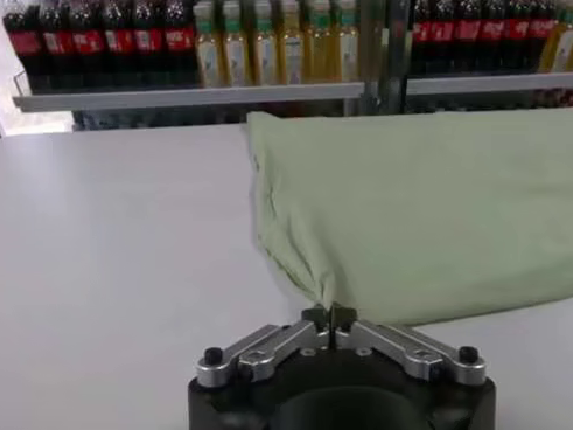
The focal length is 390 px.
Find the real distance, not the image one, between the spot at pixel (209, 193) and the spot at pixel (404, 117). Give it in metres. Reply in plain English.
The distance separating the spot at pixel (209, 193) and the spot at pixel (404, 117) is roughly 0.309 metres.
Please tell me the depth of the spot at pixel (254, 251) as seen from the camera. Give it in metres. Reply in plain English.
The depth of the spot at pixel (254, 251) is 0.293 metres.
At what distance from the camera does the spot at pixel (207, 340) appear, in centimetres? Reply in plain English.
The estimated depth of the spot at pixel (207, 340) from the camera is 22.2 centimetres.
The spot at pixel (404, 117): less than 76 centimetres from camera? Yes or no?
Yes.
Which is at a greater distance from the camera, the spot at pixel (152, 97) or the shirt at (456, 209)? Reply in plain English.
Of the two, the spot at pixel (152, 97) and the shirt at (456, 209), the farther is the spot at pixel (152, 97).
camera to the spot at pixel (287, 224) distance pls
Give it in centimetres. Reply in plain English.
Relative to the camera, the spot at pixel (287, 224) sits at a depth of 31.1 centimetres.
